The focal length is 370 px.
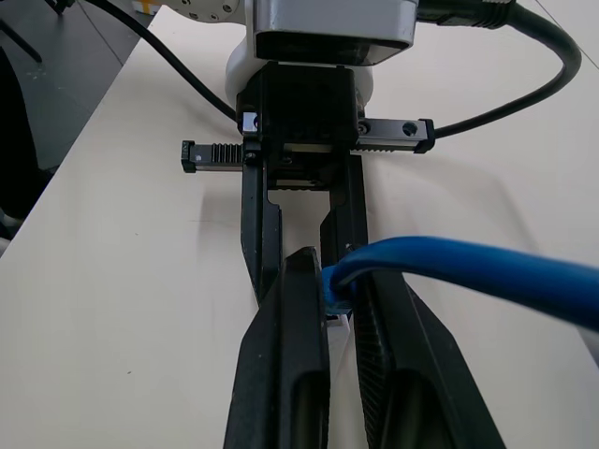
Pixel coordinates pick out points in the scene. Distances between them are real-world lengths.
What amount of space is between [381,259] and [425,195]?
0.16 metres

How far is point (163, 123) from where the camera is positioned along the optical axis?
223mm

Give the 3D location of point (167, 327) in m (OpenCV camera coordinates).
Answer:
(-0.054, 0.042, 0.152)

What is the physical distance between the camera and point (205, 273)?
0.553 feet

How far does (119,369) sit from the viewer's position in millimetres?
141

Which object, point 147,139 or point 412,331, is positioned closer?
point 412,331

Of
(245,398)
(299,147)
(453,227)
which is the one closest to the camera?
(245,398)

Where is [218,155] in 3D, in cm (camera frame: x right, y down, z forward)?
(-3.4, -3.0, 16.1)

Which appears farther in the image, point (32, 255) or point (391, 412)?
point (32, 255)

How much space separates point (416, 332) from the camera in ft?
0.21

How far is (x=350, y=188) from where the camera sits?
0.483 feet

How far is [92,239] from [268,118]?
0.11m

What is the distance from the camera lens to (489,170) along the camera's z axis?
22.6 centimetres

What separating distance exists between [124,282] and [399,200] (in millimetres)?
144

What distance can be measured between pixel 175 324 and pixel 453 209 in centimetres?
15.5

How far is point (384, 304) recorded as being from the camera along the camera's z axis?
0.230 feet

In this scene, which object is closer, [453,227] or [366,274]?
[366,274]

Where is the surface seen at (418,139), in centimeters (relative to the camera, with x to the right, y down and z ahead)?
(4.9, -3.4, 14.8)

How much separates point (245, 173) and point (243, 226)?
0.02 meters

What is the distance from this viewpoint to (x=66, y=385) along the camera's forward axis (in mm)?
136

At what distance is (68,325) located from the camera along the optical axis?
14.9 centimetres

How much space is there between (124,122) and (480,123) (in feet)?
0.67

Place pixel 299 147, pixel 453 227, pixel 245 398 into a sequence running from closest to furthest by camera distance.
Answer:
pixel 245 398, pixel 299 147, pixel 453 227
